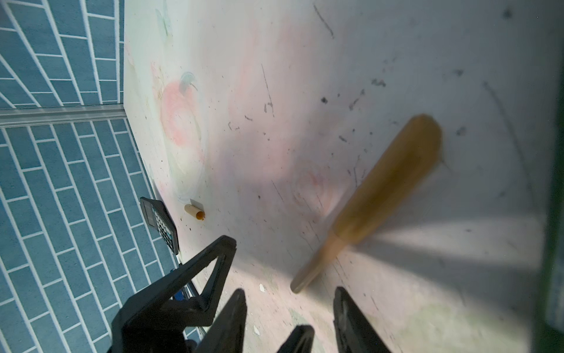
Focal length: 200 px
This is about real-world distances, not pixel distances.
<question>Determine the distance from the spot at pixel [121, 158] to the spot at pixel [255, 33].</question>
<answer>723 mm</answer>
<question>Which sits further from the lens, the spot at pixel [339, 151] or the spot at pixel [255, 33]?</question>
<answer>the spot at pixel [255, 33]</answer>
<question>how far away is the spot at pixel [166, 240] from the camera in this shot</question>
<answer>559 mm</answer>
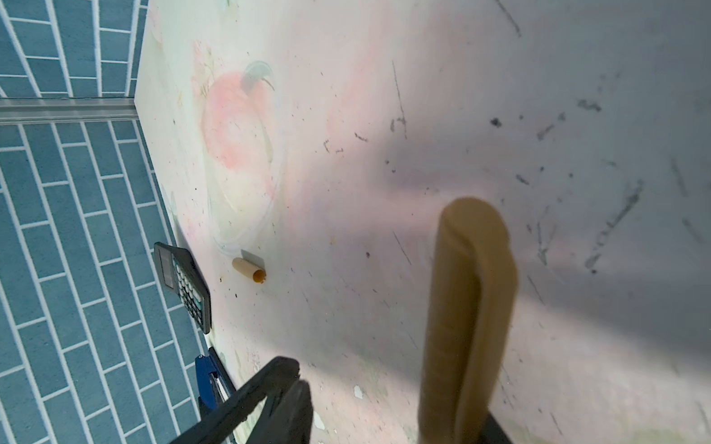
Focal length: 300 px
<question>Determine the distance from the spot at pixel [604, 235] to the spot at pixel [574, 38].</question>
<answer>52 mm</answer>
<question>Which sits further from the lens, the spot at pixel [71, 128] or the spot at pixel [407, 431]?</question>
<answer>the spot at pixel [71, 128]</answer>
<question>how far away is the spot at pixel [215, 192] from the camera in this shot</question>
<answer>365 mm</answer>
